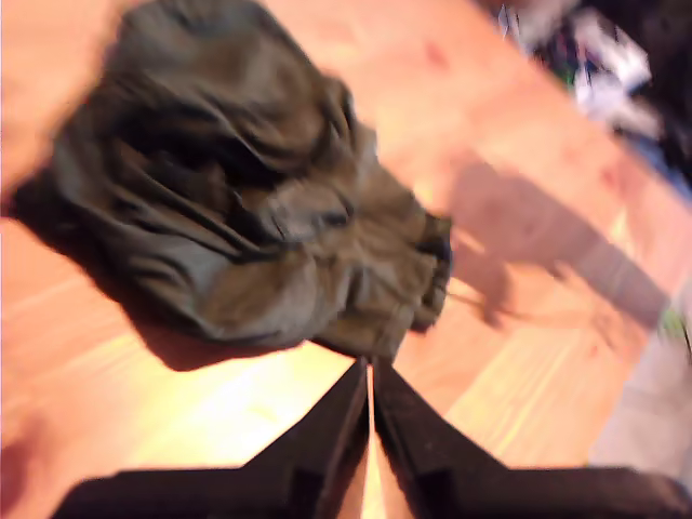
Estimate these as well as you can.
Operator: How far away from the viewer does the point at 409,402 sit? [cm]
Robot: 10.2 cm
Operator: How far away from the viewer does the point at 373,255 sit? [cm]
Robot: 33.7 cm
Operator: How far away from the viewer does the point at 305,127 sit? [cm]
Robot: 36.7 cm
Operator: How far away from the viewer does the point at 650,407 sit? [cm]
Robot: 38.1 cm
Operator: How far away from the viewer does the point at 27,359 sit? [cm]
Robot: 22.8 cm
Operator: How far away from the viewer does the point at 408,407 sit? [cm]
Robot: 10.0 cm
